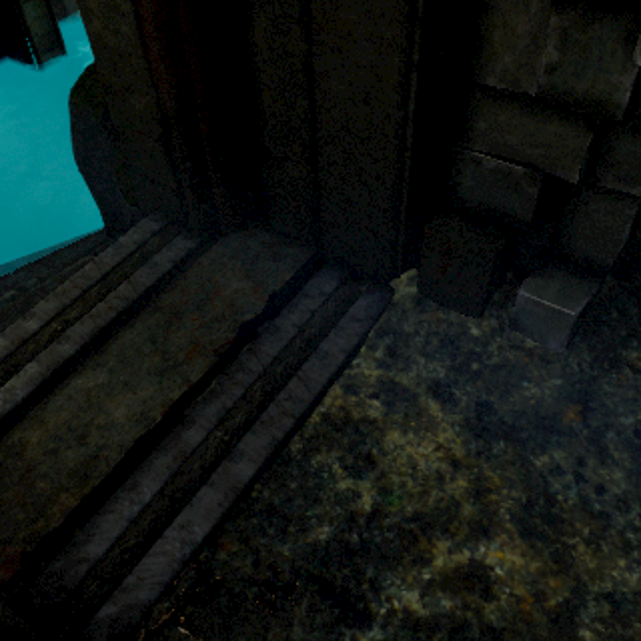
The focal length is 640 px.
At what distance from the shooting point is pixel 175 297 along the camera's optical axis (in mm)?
3821

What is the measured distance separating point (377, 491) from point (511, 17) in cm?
219

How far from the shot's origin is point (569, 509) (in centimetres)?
305

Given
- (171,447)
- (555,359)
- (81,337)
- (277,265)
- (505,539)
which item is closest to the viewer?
(505,539)

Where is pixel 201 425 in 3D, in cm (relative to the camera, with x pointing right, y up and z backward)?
(-61, -52, -328)

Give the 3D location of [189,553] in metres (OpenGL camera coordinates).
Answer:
(-0.58, -1.01, -2.89)

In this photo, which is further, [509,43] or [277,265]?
[277,265]

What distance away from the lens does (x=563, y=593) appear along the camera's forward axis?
2826 mm

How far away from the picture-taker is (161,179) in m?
4.03

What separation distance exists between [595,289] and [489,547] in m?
1.36

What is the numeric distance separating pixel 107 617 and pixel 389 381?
1.74 metres

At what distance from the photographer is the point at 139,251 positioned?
4.16m

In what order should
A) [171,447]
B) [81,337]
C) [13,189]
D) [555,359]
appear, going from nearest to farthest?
1. [171,447]
2. [555,359]
3. [81,337]
4. [13,189]

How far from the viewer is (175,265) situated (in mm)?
4043

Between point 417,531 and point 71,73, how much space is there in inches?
381

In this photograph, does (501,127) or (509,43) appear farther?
(501,127)

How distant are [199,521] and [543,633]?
1.48m

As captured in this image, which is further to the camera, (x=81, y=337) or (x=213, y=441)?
(x=81, y=337)

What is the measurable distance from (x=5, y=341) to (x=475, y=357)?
266cm

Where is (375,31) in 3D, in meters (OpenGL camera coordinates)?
(0.24, 1.26, -2.70)

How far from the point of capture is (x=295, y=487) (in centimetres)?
318

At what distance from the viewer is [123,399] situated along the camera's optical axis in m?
3.38

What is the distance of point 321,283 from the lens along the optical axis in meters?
3.88
